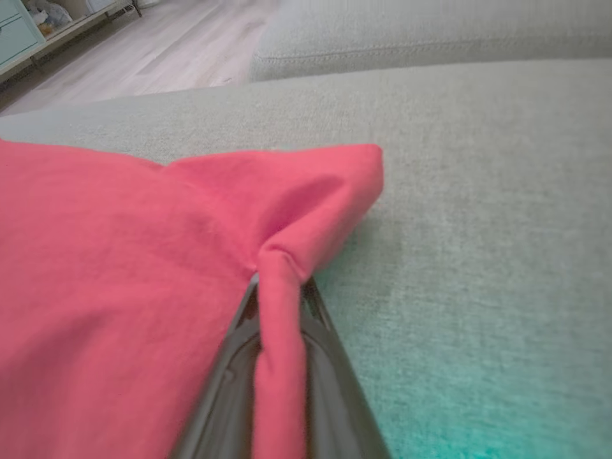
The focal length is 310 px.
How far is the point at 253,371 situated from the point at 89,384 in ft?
0.145

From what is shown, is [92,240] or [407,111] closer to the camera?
[92,240]

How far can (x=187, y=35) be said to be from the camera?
71.13 inches

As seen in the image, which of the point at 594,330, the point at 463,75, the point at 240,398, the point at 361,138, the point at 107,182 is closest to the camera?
the point at 240,398

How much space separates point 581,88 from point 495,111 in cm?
5.9

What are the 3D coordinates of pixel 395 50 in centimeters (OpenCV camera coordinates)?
(10.2, -20.5, 38.4)

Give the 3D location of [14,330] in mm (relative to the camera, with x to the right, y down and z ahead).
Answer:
(-83, 28, 78)

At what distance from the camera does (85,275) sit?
0.288ft

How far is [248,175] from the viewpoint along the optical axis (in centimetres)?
11.8

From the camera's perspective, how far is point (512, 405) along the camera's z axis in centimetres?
8.0

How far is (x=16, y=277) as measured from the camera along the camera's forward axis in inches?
3.49

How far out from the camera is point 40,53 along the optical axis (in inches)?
74.38

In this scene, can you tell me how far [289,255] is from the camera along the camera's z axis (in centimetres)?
8.7

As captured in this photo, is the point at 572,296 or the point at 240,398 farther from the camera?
the point at 572,296

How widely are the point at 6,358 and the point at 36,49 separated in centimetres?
237.4

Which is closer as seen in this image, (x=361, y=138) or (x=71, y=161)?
(x=71, y=161)

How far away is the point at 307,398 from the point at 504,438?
52 mm

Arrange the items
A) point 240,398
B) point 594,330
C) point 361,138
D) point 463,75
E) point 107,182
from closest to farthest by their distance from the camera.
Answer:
point 240,398 → point 594,330 → point 107,182 → point 361,138 → point 463,75

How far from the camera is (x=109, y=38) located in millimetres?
2130

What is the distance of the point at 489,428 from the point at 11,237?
0.155 meters

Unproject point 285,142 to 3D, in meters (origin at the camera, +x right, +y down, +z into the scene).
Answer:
(-0.012, -0.048, 0.180)

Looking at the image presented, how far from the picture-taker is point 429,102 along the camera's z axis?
192 millimetres
